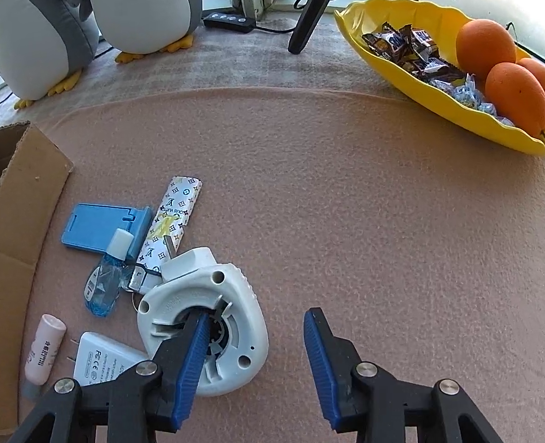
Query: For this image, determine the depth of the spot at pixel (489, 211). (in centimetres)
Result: Roughly 16.7 cm.
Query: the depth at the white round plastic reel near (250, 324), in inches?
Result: Roughly 4.2 in.
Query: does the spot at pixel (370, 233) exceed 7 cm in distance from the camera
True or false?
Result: True.
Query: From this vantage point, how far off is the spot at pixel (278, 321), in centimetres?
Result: Roughly 14.9 cm.
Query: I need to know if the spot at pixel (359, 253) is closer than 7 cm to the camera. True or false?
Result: False.
